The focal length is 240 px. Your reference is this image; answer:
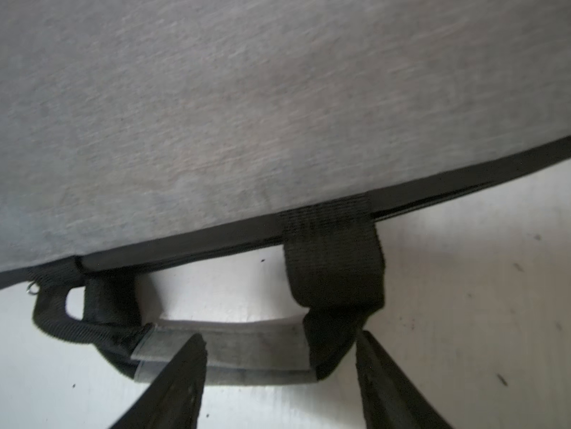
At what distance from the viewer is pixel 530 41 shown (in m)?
0.085

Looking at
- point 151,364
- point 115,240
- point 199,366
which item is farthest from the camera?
point 151,364

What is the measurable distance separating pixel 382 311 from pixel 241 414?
0.315ft

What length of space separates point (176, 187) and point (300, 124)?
0.057 metres

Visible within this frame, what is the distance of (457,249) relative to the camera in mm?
121

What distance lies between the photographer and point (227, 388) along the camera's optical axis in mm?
139

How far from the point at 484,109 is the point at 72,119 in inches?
6.83

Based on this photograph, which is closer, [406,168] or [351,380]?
[406,168]

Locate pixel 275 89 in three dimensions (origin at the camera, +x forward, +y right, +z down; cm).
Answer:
(9.3, -0.4, -4.5)

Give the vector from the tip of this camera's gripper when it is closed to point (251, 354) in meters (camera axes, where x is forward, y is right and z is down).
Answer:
(0.033, -0.013, 0.020)

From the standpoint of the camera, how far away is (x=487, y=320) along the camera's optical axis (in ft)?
0.386

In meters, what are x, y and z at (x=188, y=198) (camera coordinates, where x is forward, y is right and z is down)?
(0.099, -0.041, -0.006)

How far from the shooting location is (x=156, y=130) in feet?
0.330

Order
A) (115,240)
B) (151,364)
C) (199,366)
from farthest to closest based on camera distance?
(151,364) → (115,240) → (199,366)

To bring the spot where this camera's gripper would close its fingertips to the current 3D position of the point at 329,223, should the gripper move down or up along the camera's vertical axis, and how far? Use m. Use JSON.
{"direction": "up", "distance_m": 0.046}

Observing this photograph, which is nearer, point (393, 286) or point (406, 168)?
point (406, 168)

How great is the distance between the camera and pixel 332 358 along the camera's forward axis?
116mm

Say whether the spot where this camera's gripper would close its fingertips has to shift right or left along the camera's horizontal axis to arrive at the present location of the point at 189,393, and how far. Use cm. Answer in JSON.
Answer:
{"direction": "left", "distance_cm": 2.7}

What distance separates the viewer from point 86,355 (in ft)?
0.534

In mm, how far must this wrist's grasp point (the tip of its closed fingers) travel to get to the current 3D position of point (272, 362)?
37

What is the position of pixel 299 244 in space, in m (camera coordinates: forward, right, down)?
(0.098, 0.005, 0.011)

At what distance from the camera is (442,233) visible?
123 mm

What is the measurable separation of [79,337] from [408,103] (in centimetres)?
18.6

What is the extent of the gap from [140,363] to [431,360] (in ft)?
0.494

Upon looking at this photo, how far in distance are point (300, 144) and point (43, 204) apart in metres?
0.128

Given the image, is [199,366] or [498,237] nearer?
[199,366]

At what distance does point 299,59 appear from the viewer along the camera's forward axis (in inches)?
3.62
